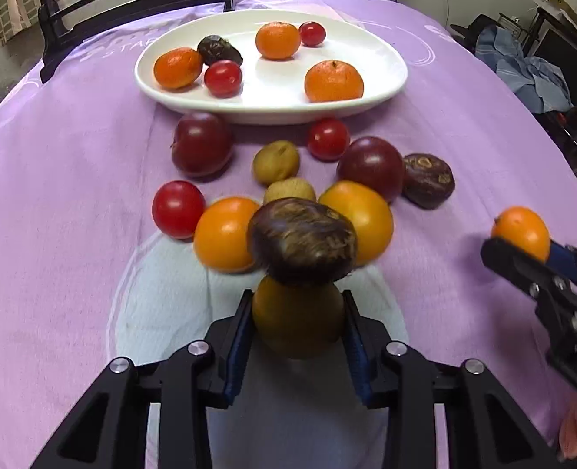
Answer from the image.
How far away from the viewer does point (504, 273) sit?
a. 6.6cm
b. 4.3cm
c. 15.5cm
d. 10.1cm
d

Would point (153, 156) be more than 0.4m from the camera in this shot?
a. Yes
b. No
b

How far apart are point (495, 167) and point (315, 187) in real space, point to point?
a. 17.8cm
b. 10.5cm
a

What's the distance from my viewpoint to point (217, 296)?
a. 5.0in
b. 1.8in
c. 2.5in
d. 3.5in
a

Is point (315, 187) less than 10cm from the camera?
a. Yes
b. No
b

